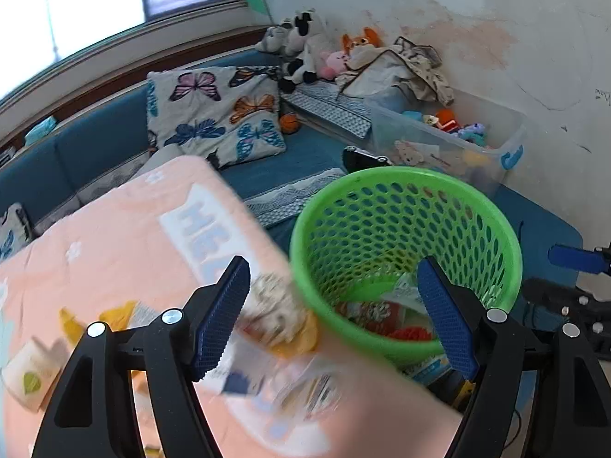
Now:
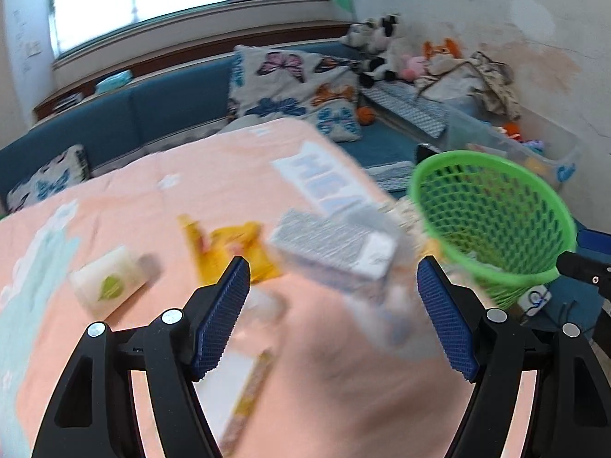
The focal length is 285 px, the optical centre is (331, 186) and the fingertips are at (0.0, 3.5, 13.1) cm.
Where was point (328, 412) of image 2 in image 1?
out of view
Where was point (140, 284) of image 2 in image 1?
[54, 374]
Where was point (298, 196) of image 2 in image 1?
[179, 260]
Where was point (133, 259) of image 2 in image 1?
[44, 350]
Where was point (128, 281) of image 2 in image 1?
[42, 375]
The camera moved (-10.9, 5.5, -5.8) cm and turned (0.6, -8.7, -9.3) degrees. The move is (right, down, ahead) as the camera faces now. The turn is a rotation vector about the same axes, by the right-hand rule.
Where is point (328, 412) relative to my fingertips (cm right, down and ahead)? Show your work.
Match in image 1: out of view, so can't triangulate
Depth: about 17.1 cm
Right of the camera: about -0.2 cm
Down from the camera: about 17.6 cm
From the fingertips = (right, down, depth) - fingertips = (-0.2, 17.6, 17.1) - (0.0, 3.5, 13.1) = (-0.2, 14.1, 4.0) cm
Between the fingers? no
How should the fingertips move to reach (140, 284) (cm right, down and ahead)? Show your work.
Match in image 1: (54, 374)
Lens distortion: too large to triangulate
Depth: about 24.5 cm
Right of the camera: about -20.9 cm
Down from the camera: about 10.6 cm
From the fingertips = (right, down, depth) - fingertips = (-20.9, 10.6, 24.5) - (0.0, 3.5, 13.1) = (-20.9, 7.1, 11.4) cm
Between the fingers? no
